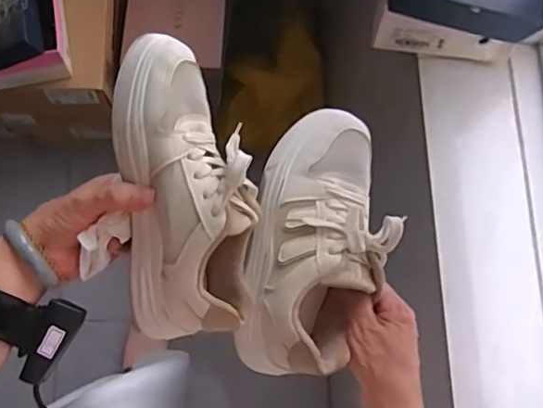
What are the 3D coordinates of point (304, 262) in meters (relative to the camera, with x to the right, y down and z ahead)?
(0.025, 0.049, 0.484)

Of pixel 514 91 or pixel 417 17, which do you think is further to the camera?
pixel 514 91

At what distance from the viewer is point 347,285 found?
1.614 feet

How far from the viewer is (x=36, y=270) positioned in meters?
0.437

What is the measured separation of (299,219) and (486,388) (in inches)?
15.21

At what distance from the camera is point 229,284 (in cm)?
48.6

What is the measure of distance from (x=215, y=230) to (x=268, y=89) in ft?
2.880

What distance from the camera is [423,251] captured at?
0.764 metres

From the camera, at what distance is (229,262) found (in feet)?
1.618

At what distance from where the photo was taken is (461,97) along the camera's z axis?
31.60 inches

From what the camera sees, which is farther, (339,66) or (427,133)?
(339,66)

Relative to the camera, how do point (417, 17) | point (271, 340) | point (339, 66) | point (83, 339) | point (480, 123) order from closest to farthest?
point (271, 340)
point (417, 17)
point (480, 123)
point (83, 339)
point (339, 66)

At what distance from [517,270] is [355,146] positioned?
34.1cm

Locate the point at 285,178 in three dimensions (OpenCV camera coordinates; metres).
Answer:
(0.011, -0.024, 0.519)

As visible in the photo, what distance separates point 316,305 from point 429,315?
10.05 inches

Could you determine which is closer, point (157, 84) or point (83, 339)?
point (157, 84)

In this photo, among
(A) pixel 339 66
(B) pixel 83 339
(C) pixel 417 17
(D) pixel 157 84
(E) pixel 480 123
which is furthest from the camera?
(A) pixel 339 66

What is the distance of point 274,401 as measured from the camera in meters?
1.282

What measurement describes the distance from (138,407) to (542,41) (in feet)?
2.547

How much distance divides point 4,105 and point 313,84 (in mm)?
661

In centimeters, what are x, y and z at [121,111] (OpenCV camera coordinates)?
(-11.8, -7.3, 42.3)

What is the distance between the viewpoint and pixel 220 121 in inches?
49.60

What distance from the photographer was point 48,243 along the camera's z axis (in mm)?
442
